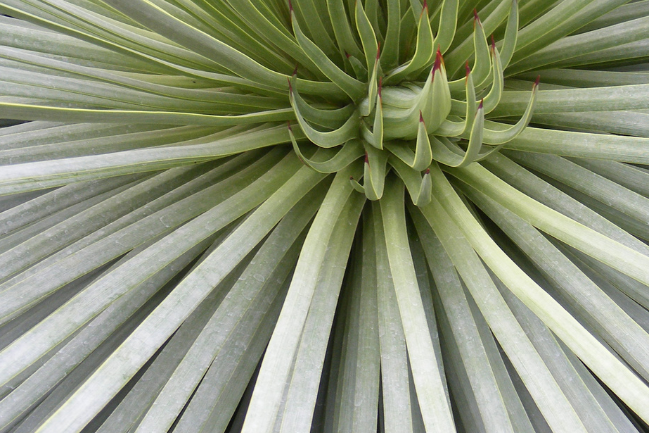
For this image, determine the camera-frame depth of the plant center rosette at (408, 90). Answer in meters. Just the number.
0.330
